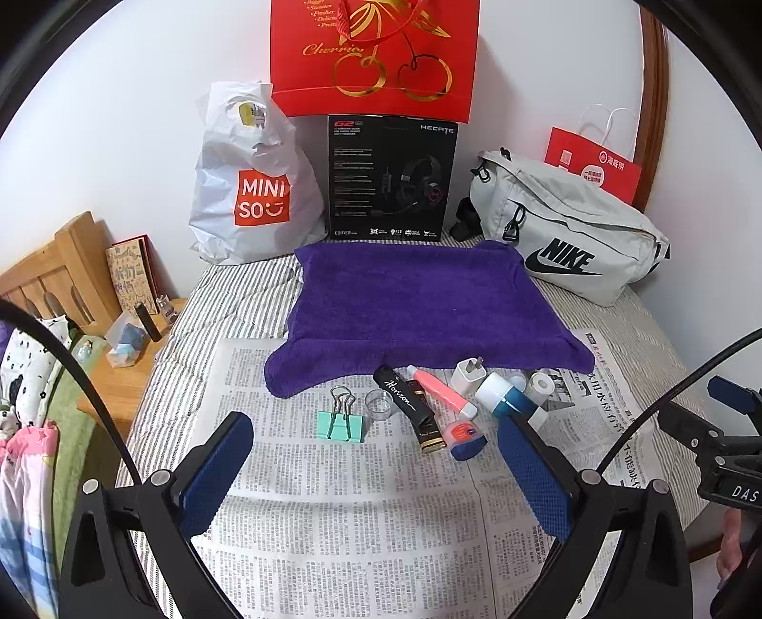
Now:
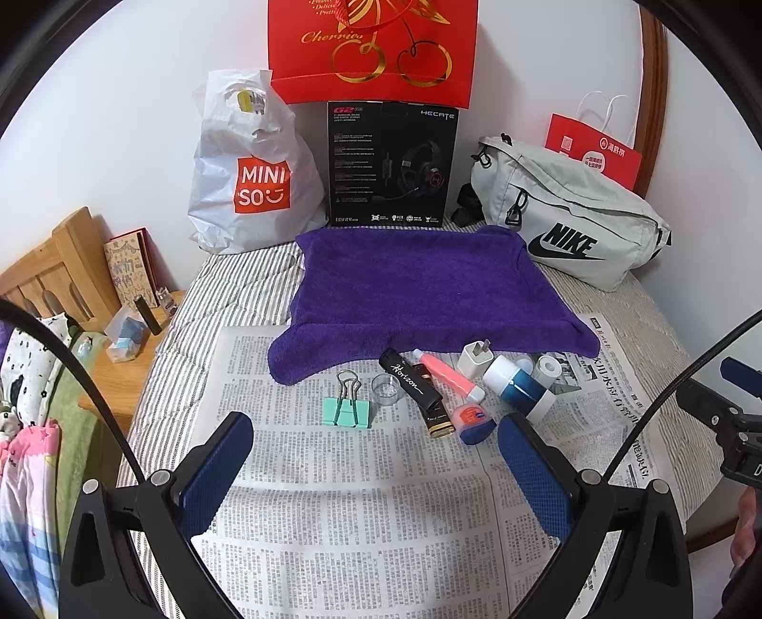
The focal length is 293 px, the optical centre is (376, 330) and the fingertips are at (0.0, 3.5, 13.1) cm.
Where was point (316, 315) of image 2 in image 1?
[313, 330]
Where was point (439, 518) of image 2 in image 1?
[429, 532]
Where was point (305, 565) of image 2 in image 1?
[297, 573]
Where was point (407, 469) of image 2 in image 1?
[399, 483]
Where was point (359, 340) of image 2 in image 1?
[354, 356]
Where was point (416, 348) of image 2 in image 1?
[410, 364]
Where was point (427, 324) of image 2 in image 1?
[422, 341]
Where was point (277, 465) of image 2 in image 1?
[271, 476]
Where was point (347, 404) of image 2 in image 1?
[340, 418]
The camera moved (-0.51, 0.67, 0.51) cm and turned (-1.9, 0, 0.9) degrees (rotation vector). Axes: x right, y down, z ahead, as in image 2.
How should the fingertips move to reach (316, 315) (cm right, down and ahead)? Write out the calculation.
Match in image 1: (313, 330)
Lens distortion: small
Without the rotation = (313, 330) rotated by (1.9, 0, -0.9) degrees = (313, 321)
Disparity in y = 321 − 315 = 6 px, too small to triangulate
Estimated depth ≈ 30.9 cm
Right of the camera = (x − centre x) × depth / focal length = (316 − 376) × 30.9 / 293 = -6.3 cm
Down from the camera = (y − centre y) × depth / focal length = (315 − 330) × 30.9 / 293 = -1.6 cm
From the fingertips = (right, down, depth) − fingertips = (-6.3, -1.6, 30.9) − (0.0, 3.5, 13.1) = (-6.3, -5.1, 17.8) cm
Would the fingertips close on that exact spot? no
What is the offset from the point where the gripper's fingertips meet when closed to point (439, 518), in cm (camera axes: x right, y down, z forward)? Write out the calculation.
Match in image 1: (429, 532)
Lens distortion: too large to triangulate
Estimated depth ≈ 19.2 cm
Right of the camera ≈ 5.0 cm
Down from the camera ≈ 14.8 cm
From the fingertips = (right, down, depth) − fingertips = (5.0, 14.8, 19.2) − (0.0, 3.5, 13.1) = (5.0, 11.3, 6.1) cm
Would the fingertips close on that exact spot? no
